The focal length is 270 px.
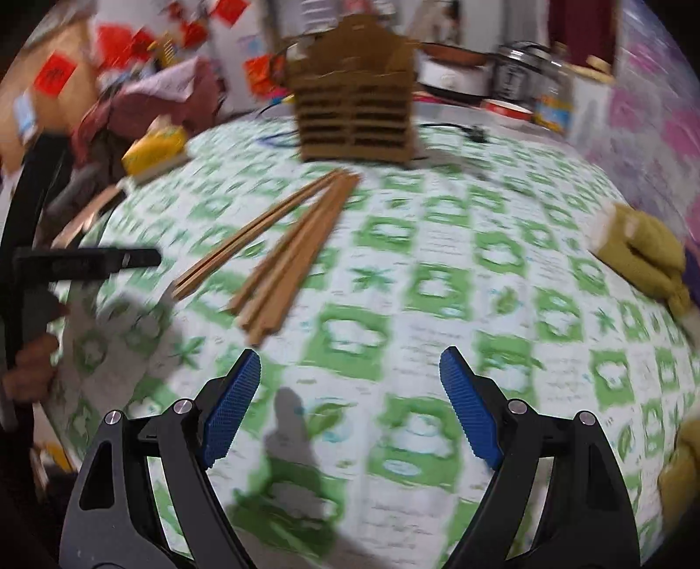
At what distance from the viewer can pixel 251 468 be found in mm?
95

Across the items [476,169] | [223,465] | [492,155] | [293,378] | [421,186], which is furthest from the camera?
[492,155]

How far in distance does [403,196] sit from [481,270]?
4.35 inches

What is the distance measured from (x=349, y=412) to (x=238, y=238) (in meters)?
0.165

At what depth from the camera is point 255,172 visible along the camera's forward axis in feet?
1.001

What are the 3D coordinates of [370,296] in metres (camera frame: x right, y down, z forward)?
(0.013, 0.010, 0.166)

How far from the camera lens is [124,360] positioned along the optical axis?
130 millimetres

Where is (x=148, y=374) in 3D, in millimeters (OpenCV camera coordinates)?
(-127, 59, 126)

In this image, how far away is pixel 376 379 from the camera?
0.128m

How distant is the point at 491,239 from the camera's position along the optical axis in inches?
7.76

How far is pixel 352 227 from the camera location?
0.216m

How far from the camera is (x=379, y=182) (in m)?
0.269

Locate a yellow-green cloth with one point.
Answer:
(638,253)

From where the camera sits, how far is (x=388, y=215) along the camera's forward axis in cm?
22.6

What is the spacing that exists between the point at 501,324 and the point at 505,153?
1.126ft

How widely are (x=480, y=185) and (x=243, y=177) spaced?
0.280 m

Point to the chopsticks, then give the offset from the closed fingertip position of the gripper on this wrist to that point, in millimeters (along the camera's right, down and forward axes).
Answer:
(285,253), offset (-50, -56, 66)

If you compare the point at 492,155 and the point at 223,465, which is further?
the point at 492,155

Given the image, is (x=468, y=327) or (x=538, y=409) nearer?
(x=538, y=409)

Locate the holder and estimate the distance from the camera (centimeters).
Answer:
(354,117), 26.9 centimeters
